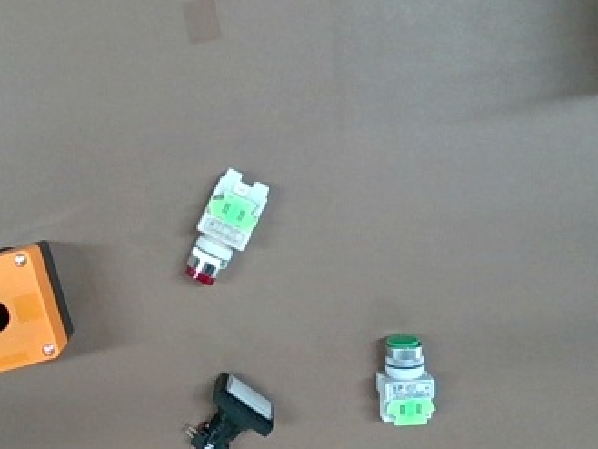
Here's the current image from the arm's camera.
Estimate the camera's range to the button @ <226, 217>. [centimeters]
50.2 centimeters, roughly.
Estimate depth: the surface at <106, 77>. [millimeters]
The surface at <106, 77> sits about 504 millimeters away.
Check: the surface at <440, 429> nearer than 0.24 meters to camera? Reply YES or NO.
NO
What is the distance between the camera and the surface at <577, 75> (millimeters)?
Depth: 557 millimeters.
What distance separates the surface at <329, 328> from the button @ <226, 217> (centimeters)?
Around 12.3 centimeters, point to point.
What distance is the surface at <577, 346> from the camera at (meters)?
Maybe 0.580 meters.
